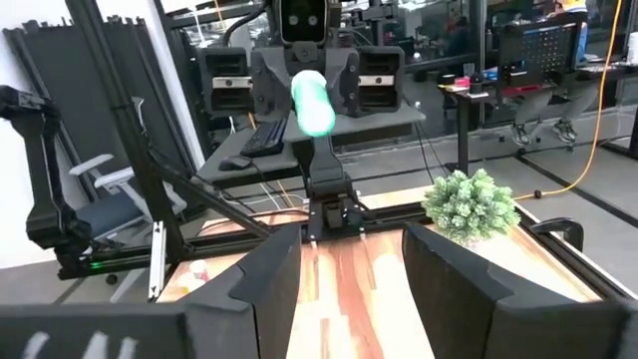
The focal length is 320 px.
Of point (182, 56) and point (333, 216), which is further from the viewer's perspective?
point (182, 56)

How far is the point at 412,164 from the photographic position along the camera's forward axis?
320.3cm

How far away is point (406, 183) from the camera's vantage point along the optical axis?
2.816m

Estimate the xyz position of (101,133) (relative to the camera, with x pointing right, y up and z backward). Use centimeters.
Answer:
(-172.4, 34.8, -244.8)

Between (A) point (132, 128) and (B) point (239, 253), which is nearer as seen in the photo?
(A) point (132, 128)

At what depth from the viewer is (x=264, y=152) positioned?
3.712ft

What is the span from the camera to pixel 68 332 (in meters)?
0.035

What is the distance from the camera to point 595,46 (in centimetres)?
236.8

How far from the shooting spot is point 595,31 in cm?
246.1

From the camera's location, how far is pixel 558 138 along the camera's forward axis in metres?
3.043

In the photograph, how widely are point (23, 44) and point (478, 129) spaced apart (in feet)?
13.197

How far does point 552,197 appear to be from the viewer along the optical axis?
2.237 meters

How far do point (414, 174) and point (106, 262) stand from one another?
8.567 feet

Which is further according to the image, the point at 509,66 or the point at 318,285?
the point at 509,66

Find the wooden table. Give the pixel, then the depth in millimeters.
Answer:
(344, 284), 563 millimeters

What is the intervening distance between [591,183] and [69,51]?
157.98 inches

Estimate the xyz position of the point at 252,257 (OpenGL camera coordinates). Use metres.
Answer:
(-0.018, -0.019, -0.078)

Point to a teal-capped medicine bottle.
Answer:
[311,103]

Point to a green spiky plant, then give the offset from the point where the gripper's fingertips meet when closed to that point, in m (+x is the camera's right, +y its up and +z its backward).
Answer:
(471,205), offset (0.225, -0.026, -0.415)

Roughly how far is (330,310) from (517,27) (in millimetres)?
2114
